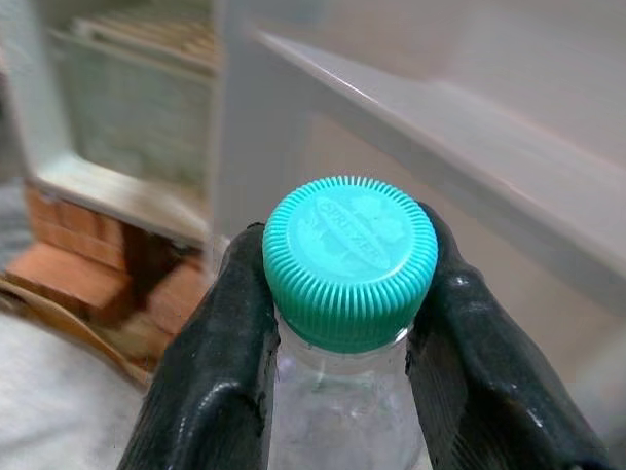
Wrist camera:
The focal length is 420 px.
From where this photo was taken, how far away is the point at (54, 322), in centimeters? around 76.2 cm
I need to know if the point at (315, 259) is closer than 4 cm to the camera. no
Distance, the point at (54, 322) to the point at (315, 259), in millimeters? around 853 mm
